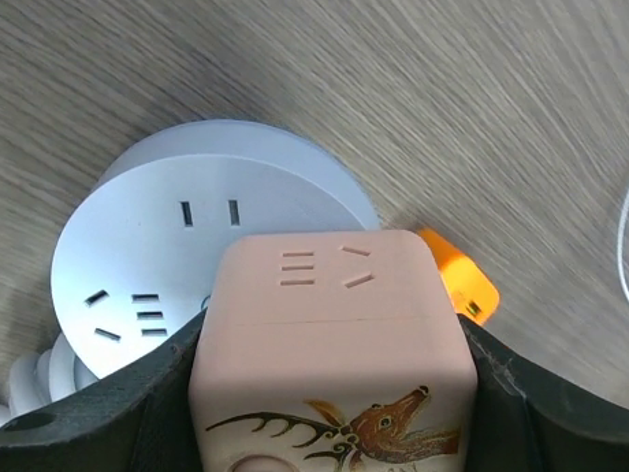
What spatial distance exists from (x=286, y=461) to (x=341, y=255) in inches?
1.97

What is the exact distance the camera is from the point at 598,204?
1.033 feet

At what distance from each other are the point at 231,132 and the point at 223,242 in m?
0.032

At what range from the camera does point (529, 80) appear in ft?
0.830

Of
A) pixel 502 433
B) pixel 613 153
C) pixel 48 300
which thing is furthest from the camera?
pixel 613 153

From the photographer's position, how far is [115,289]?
157mm

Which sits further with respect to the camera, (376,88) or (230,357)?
(376,88)

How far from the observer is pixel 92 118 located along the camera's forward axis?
0.605ft

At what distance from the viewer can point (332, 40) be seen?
0.206m

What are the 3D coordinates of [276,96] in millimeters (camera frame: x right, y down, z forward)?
(-14, -53, 207)

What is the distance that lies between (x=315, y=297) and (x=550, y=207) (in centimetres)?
22.7

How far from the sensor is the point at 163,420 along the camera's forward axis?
0.275ft

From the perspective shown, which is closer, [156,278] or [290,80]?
[156,278]

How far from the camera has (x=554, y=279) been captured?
32.9 cm

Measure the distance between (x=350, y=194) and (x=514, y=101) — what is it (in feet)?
0.452

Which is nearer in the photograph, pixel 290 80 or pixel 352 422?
pixel 352 422

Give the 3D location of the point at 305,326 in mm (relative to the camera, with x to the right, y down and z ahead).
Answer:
(-2, 18, 109)

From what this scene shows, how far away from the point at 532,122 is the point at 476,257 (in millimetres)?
77

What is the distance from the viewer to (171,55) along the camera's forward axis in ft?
0.610

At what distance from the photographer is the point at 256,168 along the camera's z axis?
144 millimetres

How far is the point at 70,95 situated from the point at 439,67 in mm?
145

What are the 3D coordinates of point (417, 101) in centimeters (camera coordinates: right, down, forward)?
(4.5, -5.8, 23.3)

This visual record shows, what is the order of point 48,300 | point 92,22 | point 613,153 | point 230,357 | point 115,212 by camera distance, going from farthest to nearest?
point 613,153
point 48,300
point 92,22
point 115,212
point 230,357
